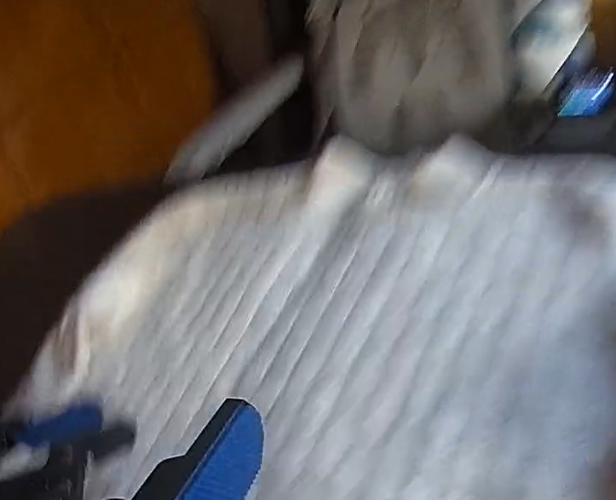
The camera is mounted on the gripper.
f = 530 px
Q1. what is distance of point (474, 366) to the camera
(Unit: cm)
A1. Around 25.4 cm.

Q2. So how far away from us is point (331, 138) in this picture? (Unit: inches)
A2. Maybe 35.8 in.

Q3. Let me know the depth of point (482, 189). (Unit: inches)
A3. Maybe 14.6 in.

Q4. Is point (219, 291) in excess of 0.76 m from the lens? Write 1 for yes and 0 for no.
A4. 0

